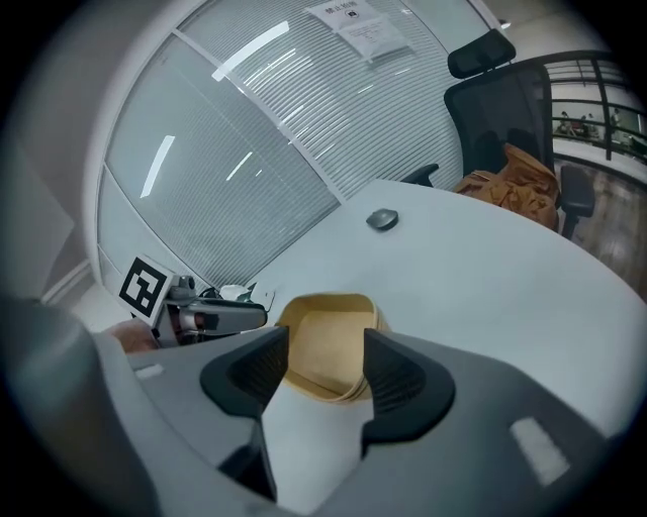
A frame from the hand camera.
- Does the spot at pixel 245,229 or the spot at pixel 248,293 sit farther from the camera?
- the spot at pixel 245,229
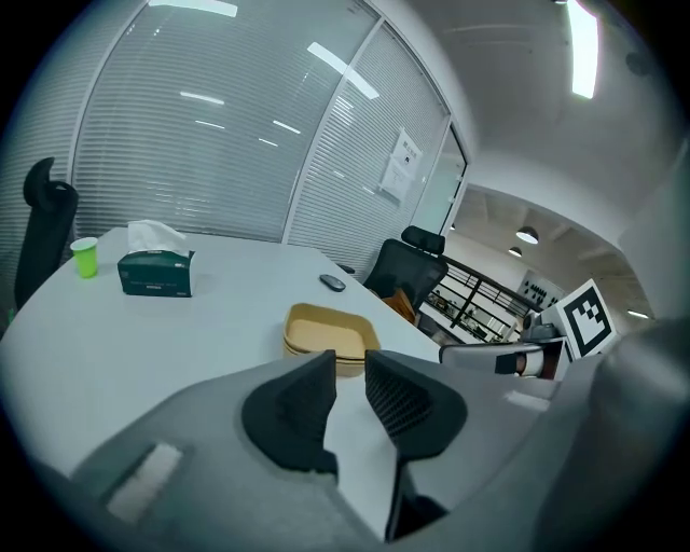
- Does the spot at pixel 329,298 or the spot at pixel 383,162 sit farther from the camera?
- the spot at pixel 383,162
